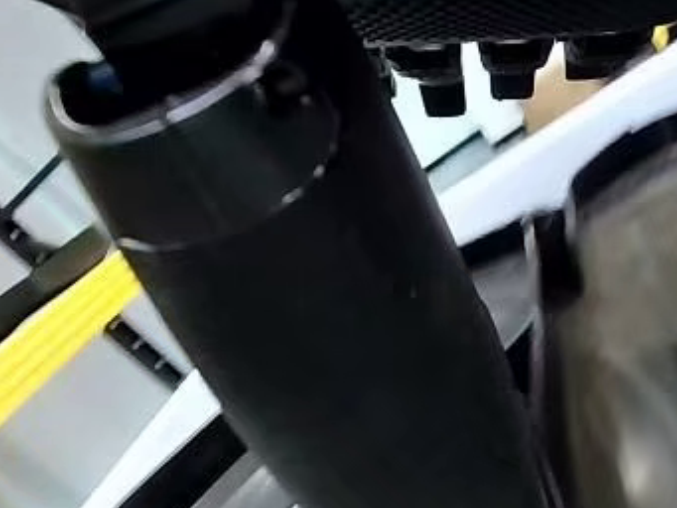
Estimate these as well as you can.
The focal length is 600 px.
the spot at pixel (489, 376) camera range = 3.0in
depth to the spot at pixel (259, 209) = 2.3in
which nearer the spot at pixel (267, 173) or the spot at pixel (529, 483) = The spot at pixel (267, 173)
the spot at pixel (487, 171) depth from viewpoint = 16.0in
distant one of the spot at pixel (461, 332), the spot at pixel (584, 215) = The spot at pixel (584, 215)
